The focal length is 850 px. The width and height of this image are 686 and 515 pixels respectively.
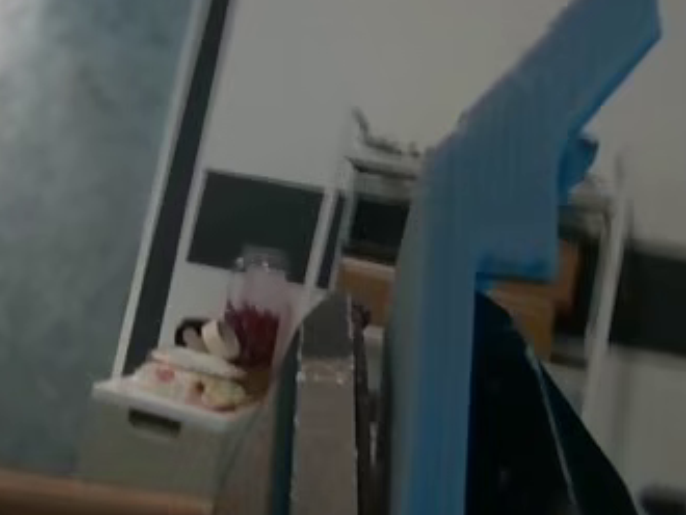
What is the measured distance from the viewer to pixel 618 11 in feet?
0.276

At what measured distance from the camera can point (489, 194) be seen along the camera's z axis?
0.075 meters

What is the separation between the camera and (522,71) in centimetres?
8.1

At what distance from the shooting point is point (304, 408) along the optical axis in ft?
0.251

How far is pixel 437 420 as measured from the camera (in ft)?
0.225

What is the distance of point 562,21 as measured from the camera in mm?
85

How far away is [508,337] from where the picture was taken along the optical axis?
0.261ft

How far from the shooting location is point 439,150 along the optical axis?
79mm

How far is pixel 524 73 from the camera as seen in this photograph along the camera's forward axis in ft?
0.265
